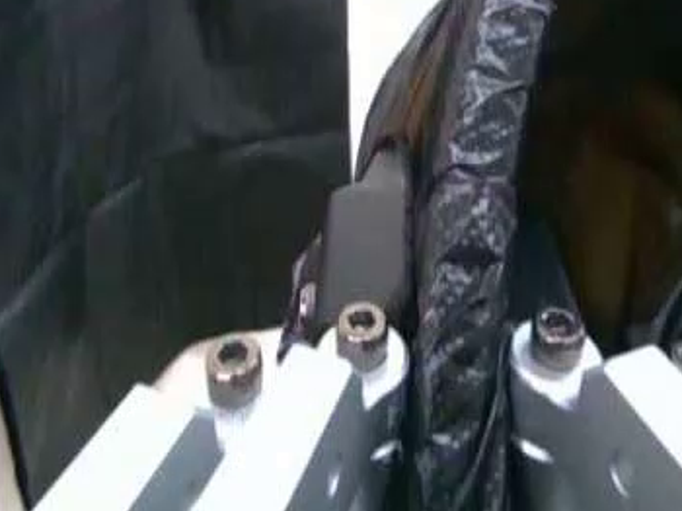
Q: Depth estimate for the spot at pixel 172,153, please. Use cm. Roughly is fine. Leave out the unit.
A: 42
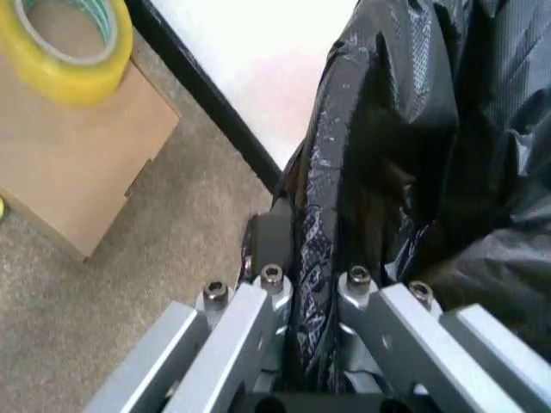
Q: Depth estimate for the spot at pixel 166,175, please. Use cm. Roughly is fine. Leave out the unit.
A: 43
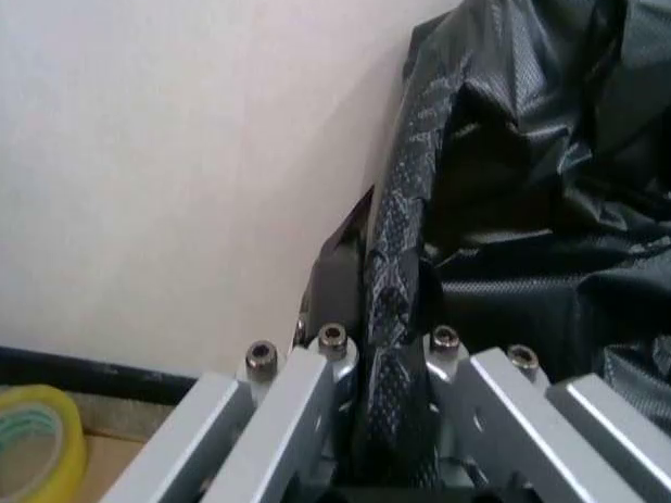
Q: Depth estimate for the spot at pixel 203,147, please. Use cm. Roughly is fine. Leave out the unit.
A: 36
